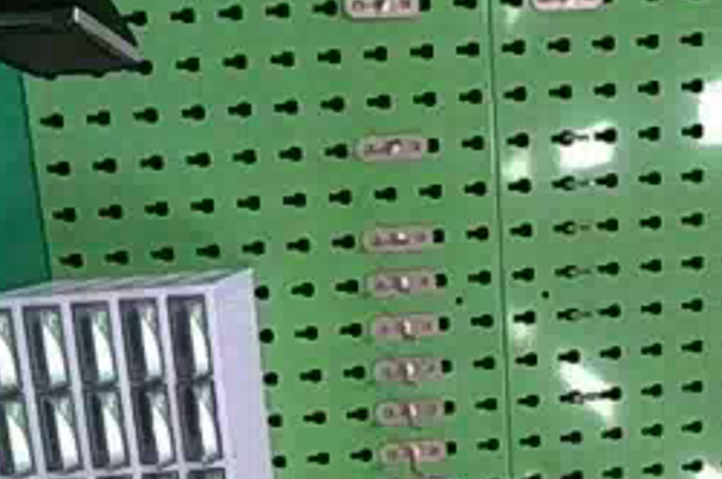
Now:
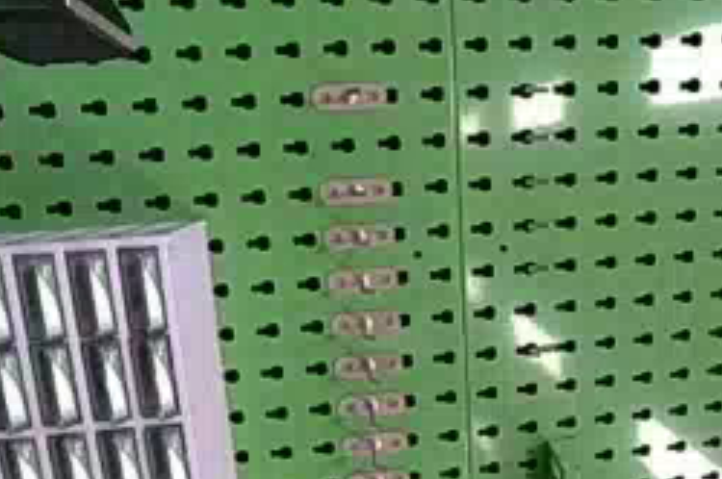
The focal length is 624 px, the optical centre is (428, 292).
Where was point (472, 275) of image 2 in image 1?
[514, 321]
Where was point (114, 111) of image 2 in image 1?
[170, 165]
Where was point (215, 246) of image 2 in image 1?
[261, 293]
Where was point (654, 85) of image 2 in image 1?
[697, 129]
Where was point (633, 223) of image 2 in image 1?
[679, 268]
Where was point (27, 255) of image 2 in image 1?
[84, 303]
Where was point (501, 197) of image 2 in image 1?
[542, 243]
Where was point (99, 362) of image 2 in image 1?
[147, 406]
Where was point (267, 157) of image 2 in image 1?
[312, 206]
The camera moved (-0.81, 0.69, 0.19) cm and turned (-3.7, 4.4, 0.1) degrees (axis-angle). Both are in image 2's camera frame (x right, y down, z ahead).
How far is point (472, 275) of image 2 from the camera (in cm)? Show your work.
Same point in image 1: (514, 321)
Lens distortion: small
Corrected for the turn = (514, 321) rotated by (3.7, -4.4, -0.1) degrees = (466, 280)
Parallax in x = 466 - 472 = -6 px, too small to triangulate
Estimated depth ≈ 71.5 cm
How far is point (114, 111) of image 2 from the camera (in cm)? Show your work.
Same point in image 1: (170, 165)
Lens distortion: small
Corrected for the turn = (170, 165) rotated by (3.7, -4.4, -0.1) degrees = (107, 117)
Parallax in x = 107 - 114 = -7 px, too small to triangulate
Estimated depth ≈ 63.0 cm
